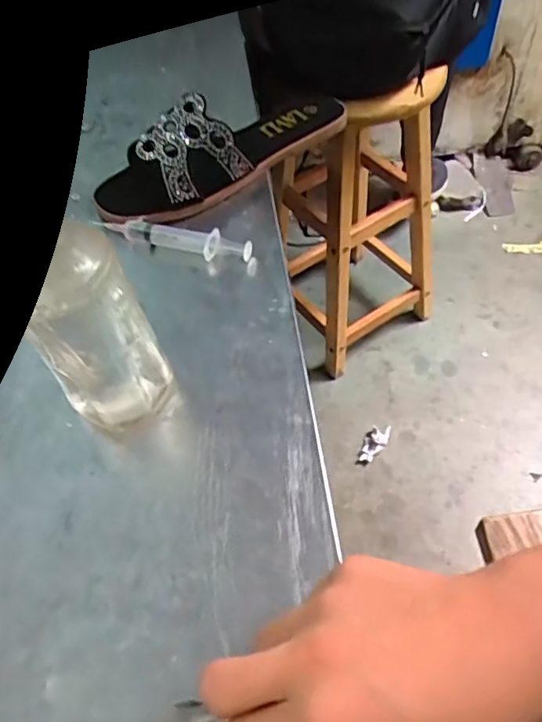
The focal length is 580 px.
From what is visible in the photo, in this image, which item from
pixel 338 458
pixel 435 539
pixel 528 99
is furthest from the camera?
pixel 528 99

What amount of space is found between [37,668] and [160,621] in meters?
0.066

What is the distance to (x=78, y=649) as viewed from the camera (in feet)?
1.013

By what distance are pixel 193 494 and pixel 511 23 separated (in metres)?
1.162

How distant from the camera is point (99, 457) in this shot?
377 millimetres

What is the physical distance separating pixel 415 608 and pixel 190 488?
164mm

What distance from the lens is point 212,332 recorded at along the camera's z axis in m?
0.426

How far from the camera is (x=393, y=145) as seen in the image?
1424mm

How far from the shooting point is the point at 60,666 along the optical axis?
0.998 ft

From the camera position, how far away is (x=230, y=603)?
0.319 meters

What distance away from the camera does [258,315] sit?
435 millimetres

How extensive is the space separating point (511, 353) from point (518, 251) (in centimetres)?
30.3

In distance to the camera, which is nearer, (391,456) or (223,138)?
(223,138)

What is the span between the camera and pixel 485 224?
59.52 inches

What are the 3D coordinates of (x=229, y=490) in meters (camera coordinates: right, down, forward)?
(-0.025, 0.080, 0.356)

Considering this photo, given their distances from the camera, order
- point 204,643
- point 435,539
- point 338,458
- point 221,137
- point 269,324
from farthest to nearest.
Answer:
point 338,458
point 435,539
point 221,137
point 269,324
point 204,643

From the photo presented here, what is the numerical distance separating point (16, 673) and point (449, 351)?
1145 millimetres

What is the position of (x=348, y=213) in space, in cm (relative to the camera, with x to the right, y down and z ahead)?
(13.4, -25.7, 100.5)

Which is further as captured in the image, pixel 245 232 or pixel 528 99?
pixel 528 99

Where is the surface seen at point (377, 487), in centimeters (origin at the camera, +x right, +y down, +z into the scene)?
(21.1, 24.9, 114.0)

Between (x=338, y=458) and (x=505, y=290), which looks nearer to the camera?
(x=338, y=458)

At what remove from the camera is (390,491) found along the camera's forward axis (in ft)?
3.710

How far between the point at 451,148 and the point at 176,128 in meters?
1.242
